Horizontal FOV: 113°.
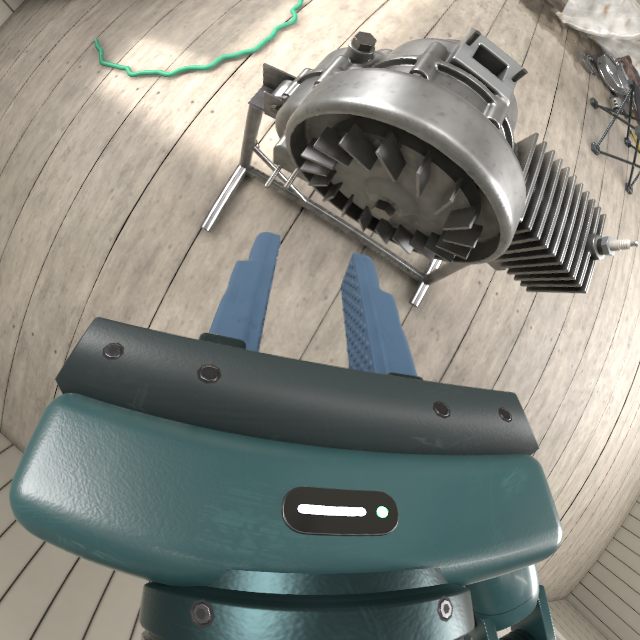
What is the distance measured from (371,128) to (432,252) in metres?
0.151

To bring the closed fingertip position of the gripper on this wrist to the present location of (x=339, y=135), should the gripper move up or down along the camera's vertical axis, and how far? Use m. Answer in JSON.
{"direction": "up", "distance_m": 0.128}

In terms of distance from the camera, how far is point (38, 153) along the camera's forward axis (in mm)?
598

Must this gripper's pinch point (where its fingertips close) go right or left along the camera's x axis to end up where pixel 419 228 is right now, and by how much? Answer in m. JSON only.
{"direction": "right", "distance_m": 0.112}

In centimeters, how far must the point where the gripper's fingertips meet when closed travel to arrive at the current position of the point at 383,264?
65.0

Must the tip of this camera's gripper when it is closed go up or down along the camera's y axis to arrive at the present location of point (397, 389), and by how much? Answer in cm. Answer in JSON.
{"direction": "down", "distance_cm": 4.3}

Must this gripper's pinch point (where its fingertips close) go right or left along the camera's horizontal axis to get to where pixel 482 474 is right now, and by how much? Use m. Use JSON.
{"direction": "right", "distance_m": 0.037}

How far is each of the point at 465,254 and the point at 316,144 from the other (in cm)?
17.1

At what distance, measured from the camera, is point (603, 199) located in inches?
34.98

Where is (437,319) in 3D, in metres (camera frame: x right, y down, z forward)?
(0.306, -0.001, 0.805)

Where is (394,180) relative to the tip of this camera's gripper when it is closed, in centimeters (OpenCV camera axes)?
(6.1, -7.9, 7.8)

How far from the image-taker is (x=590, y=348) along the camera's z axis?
92.0 centimetres

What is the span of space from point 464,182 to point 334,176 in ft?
0.493

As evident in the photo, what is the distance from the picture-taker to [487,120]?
176 mm

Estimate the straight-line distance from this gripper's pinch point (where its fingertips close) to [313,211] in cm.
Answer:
60.8

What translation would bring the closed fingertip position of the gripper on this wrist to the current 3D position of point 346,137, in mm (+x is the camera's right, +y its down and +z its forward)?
(24, -110, 67)

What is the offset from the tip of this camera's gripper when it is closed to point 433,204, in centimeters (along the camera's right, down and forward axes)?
(10.5, -7.6, 11.4)

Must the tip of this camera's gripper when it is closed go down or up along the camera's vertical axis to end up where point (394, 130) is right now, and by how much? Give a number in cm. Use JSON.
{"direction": "up", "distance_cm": 11.6}

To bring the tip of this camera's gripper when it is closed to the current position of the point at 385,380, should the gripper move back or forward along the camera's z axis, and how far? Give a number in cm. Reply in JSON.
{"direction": "back", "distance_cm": 8.0}

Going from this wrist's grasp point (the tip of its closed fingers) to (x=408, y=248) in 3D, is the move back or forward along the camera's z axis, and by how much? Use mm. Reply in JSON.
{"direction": "forward", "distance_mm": 215}
